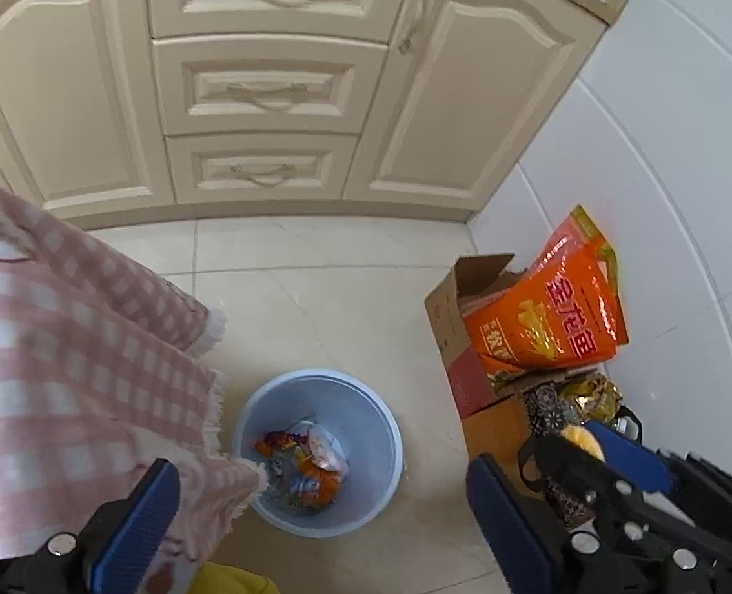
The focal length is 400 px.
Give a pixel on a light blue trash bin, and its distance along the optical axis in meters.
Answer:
(370, 393), 0.578 meters

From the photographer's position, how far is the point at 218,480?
0.690 ft

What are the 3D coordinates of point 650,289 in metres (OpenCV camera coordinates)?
(0.514, -0.035, 0.585)

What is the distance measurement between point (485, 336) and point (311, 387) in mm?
408

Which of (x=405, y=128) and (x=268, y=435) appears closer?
(x=268, y=435)

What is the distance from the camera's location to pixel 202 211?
0.917 metres

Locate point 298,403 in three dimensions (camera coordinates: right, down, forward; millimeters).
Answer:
(-113, 179, 649)

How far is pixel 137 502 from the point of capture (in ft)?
0.250

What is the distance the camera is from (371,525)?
28.22 inches

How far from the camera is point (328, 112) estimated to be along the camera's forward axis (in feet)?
2.388

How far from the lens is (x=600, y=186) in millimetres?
681

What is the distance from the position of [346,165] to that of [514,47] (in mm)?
460

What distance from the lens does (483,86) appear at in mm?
711

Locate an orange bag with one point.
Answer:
(556, 304)

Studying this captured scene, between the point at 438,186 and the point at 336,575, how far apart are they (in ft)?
3.070

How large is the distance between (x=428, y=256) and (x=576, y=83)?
60.9cm

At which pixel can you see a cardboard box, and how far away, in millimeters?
(451,333), 848 millimeters

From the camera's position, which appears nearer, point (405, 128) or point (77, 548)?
point (77, 548)

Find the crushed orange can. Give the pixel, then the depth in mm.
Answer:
(317,476), 691 mm

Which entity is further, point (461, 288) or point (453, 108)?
point (461, 288)

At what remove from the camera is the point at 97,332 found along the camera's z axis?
15.3cm
